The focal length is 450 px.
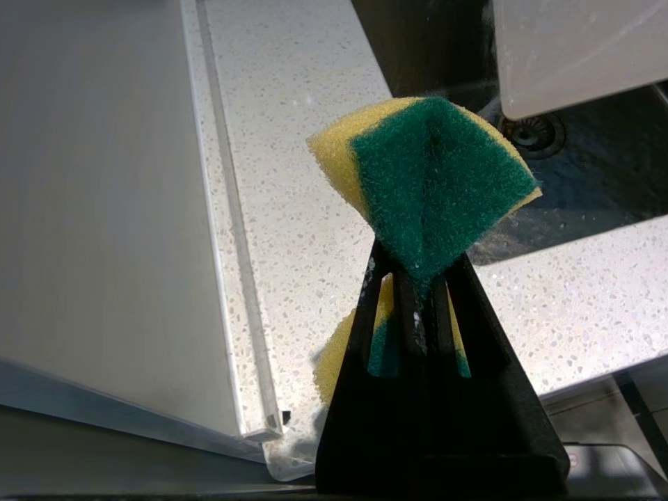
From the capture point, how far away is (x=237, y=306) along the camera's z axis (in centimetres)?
31.2

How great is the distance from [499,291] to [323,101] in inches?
9.61

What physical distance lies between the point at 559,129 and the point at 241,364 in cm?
61.3

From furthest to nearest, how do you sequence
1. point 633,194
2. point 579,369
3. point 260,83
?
point 633,194, point 260,83, point 579,369

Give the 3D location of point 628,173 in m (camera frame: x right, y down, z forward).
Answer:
(0.430, -0.113, 0.628)

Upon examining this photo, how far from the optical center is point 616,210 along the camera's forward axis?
59.8 centimetres

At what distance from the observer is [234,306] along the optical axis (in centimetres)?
31.1

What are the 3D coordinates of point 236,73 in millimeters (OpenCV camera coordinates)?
(-96, -176, 465)

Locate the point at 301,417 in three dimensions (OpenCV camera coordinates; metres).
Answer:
(-0.021, 0.108, 0.297)

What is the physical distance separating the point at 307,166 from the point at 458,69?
42.2 centimetres

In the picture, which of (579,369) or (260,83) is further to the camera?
(260,83)

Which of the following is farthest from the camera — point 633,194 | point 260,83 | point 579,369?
point 633,194

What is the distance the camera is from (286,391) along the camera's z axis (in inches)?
12.03

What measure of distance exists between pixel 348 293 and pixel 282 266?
0.056m

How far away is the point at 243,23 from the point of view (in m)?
0.503

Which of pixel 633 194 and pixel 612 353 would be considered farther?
pixel 633 194

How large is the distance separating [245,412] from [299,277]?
0.337 feet

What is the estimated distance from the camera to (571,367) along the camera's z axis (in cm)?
29.0

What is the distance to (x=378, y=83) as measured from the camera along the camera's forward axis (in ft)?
1.453

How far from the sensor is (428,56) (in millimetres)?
665

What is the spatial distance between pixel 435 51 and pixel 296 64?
290mm

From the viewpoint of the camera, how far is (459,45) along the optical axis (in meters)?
0.660

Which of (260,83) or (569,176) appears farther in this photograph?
(569,176)
